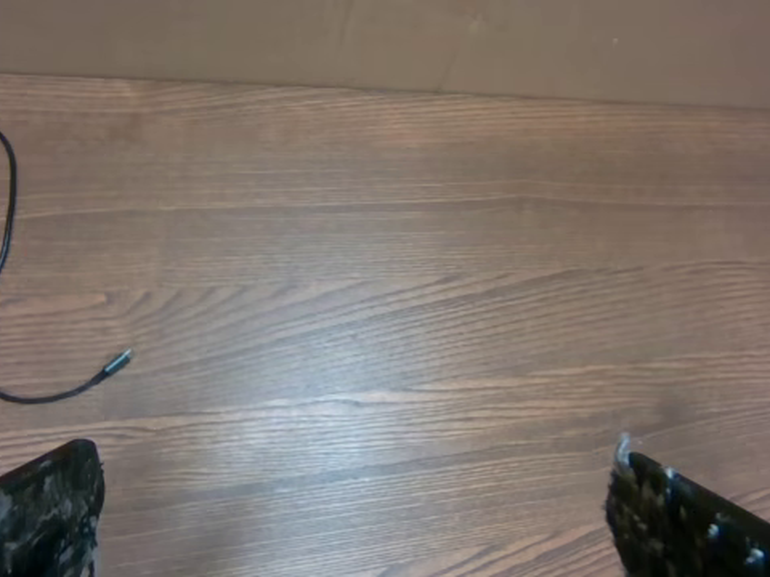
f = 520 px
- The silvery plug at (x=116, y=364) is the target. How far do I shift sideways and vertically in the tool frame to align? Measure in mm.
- Left 228 mm / down 201 mm
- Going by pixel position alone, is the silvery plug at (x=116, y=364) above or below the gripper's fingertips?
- Above
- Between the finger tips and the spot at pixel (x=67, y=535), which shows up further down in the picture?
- The spot at pixel (x=67, y=535)
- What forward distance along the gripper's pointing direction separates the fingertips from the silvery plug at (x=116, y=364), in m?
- ~0.329 m
